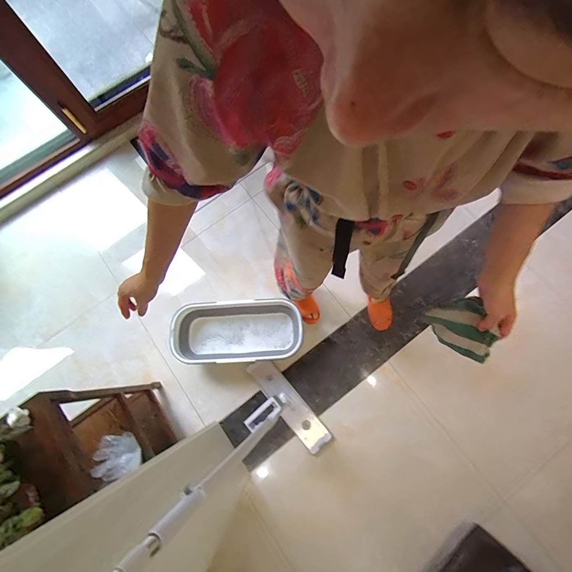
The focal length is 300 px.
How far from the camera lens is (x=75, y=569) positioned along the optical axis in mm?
432

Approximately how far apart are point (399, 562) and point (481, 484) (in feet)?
1.371

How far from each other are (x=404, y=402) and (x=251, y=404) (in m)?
0.645

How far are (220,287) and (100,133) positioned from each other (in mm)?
1015

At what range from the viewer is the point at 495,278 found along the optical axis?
0.510m

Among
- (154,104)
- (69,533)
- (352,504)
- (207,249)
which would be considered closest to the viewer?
(154,104)

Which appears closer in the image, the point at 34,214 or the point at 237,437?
the point at 237,437

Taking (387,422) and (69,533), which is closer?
(69,533)

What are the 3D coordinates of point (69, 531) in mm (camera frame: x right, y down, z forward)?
(-331, 375, 464)

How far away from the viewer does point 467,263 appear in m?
1.368

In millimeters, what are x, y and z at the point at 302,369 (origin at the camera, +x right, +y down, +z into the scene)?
(70, 362, 1313)

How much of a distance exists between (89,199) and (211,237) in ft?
2.793

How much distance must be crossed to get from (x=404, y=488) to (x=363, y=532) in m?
0.225

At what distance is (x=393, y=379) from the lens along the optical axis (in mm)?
1290

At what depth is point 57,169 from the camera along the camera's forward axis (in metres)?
1.546

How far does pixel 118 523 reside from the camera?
1.797 feet

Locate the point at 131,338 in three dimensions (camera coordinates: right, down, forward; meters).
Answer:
(-0.705, 0.241, 1.385)

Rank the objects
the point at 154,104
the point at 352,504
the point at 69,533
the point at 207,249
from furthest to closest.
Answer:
1. the point at 207,249
2. the point at 352,504
3. the point at 69,533
4. the point at 154,104

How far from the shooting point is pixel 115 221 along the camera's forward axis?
198.9 cm

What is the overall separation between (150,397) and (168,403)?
0.083 metres

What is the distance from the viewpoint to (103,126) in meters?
1.506

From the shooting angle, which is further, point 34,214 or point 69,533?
point 34,214

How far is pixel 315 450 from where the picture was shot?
1.223 metres
